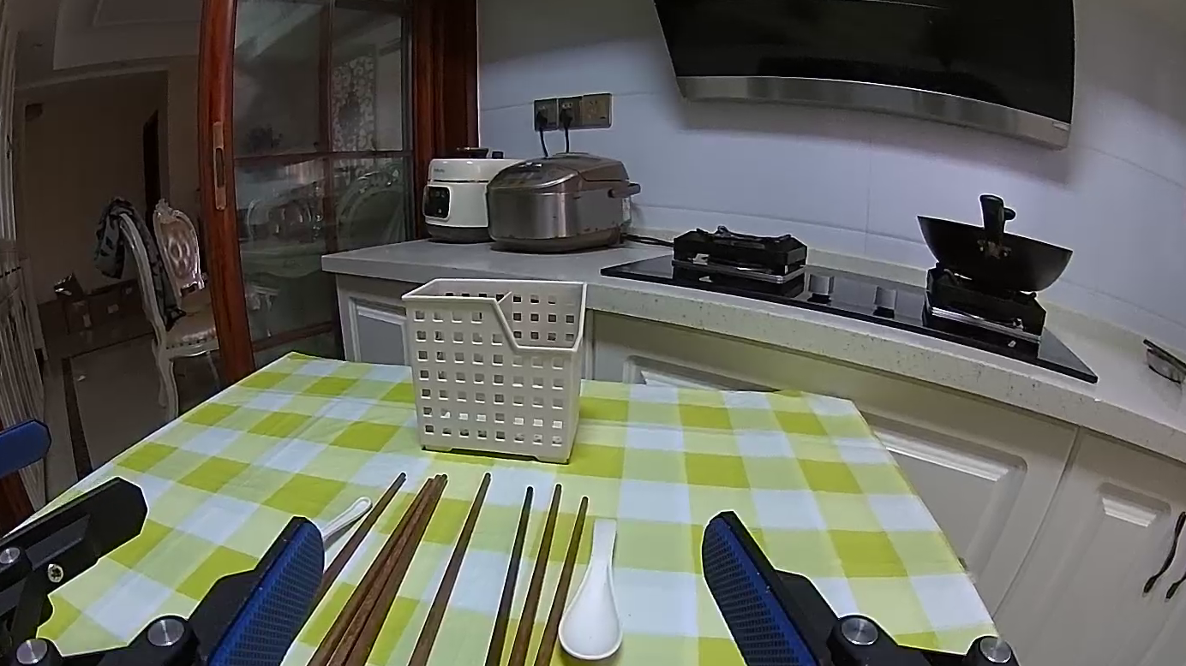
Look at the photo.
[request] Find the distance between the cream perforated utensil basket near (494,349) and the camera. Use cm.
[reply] Roughly 43.9 cm.
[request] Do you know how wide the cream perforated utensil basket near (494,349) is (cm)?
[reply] Something like 14.9 cm.
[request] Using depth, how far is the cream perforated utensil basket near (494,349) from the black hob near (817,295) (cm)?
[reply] ~50.6 cm
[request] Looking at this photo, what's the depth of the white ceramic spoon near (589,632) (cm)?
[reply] 25.7 cm, roughly.
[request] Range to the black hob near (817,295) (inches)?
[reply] 25.8 in, roughly.
